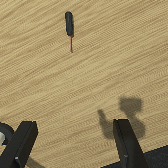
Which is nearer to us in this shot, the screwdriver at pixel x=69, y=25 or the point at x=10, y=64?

The screwdriver at pixel x=69, y=25, it seems.

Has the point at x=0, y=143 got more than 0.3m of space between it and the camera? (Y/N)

Y

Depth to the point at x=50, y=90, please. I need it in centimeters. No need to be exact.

43cm.

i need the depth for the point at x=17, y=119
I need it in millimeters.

Depth: 474mm.

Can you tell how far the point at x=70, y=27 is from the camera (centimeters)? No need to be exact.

34cm or so.

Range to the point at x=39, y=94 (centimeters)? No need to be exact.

About 44cm.

